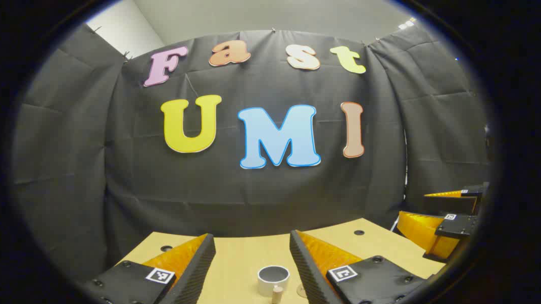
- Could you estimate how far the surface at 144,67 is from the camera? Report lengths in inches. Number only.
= 22.5
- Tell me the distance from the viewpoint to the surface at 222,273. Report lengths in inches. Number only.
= 13.3
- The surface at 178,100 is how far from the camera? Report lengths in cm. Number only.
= 59.4
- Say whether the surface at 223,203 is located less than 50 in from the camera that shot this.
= yes
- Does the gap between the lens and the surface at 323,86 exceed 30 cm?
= yes
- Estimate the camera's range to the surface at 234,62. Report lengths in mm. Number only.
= 624
